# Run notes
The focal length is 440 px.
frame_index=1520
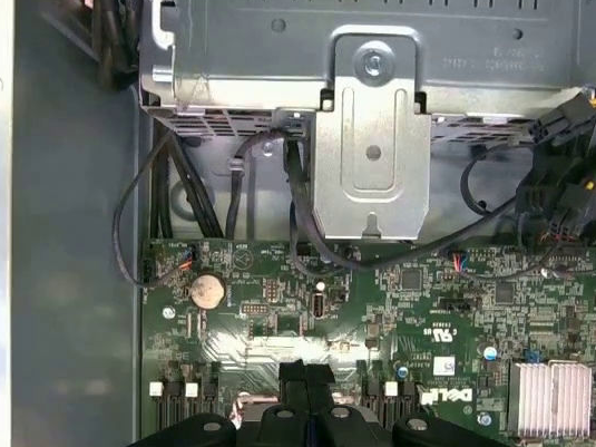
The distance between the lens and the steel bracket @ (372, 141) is 0.185 meters.
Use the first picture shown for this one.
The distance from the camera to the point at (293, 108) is 0.185 meters.
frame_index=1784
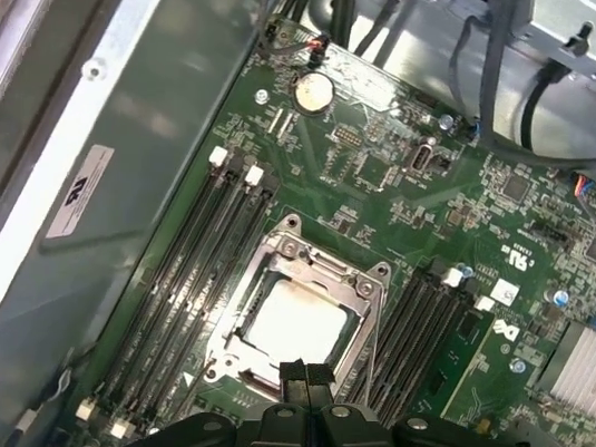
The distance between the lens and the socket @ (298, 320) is 0.238 meters.
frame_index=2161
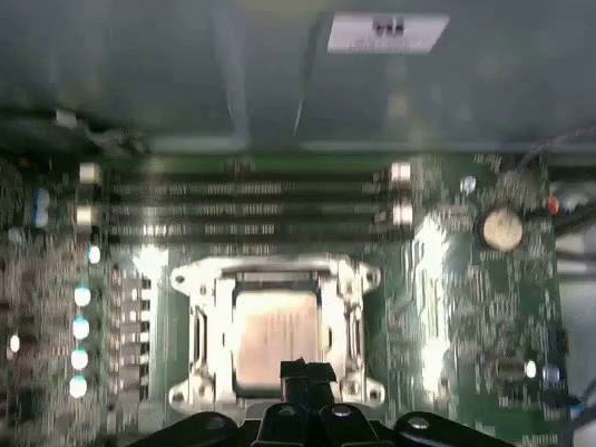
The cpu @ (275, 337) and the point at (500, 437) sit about 0.123 meters from each other.
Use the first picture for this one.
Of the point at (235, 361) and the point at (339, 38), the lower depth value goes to the point at (339, 38).
